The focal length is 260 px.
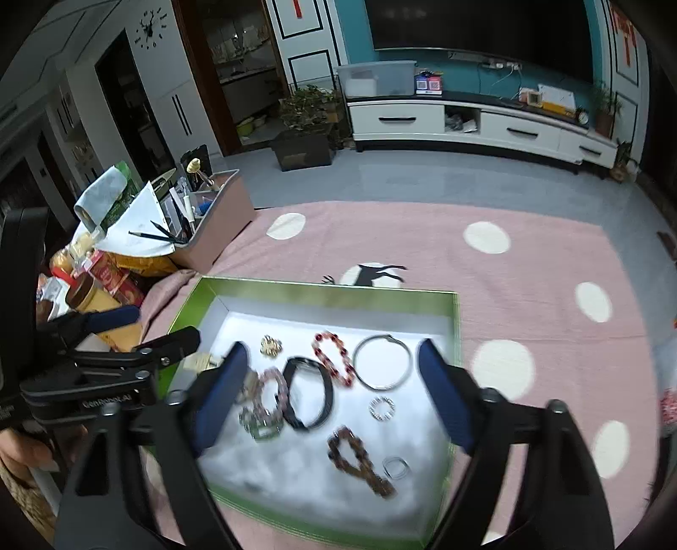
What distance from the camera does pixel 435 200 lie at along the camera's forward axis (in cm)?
116.9

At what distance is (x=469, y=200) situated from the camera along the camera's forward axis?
1130 millimetres

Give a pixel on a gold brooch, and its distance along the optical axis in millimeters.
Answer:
(271,345), 287 millimeters

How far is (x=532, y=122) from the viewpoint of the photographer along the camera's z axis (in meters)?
1.061

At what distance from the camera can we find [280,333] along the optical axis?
0.972ft

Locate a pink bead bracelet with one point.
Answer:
(273, 391)

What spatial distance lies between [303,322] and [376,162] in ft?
4.845

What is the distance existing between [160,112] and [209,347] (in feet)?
9.970

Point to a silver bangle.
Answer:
(382, 362)

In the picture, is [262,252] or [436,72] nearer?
[262,252]

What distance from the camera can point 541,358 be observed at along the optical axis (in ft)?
0.674

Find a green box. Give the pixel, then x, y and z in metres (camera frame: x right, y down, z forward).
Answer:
(322,289), at (-0.012, 0.014, 0.244)

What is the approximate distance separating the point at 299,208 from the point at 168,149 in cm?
297.8

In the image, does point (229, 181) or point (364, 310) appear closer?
point (364, 310)

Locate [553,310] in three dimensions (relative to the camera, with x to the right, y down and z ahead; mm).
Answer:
(270, 44, 236)

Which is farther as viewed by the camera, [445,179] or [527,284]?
[445,179]

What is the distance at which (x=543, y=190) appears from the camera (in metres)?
1.095

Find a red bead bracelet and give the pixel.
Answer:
(334, 358)

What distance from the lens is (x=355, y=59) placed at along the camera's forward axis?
1.369m

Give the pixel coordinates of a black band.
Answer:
[309,391]

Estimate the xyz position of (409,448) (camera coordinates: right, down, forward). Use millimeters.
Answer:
(66, 154, 187)

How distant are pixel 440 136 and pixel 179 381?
1.740 m

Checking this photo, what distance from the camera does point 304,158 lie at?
63.32 inches
